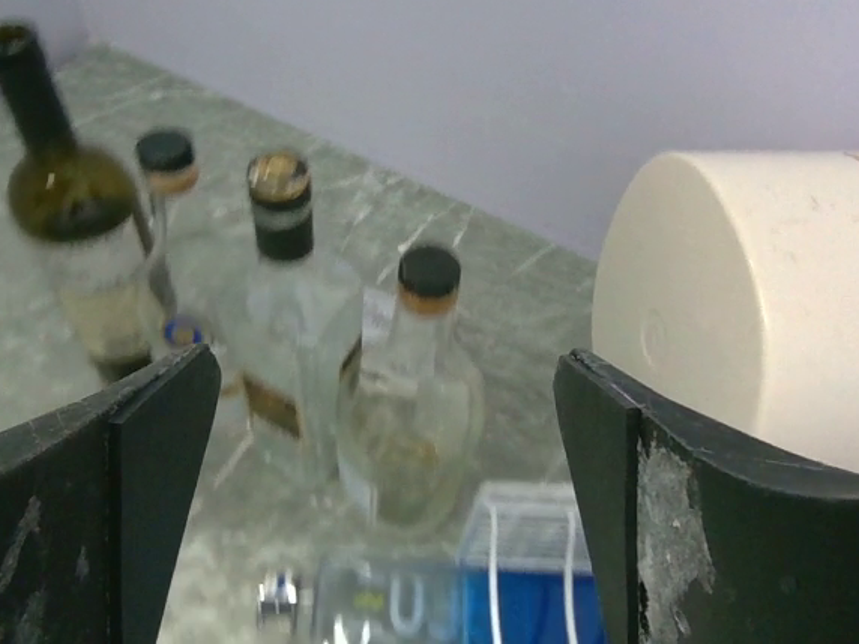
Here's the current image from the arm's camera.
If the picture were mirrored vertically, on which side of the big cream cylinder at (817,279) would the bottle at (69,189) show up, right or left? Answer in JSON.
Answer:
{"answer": "left"}
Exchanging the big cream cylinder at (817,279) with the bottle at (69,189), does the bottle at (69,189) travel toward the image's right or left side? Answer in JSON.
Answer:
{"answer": "right"}
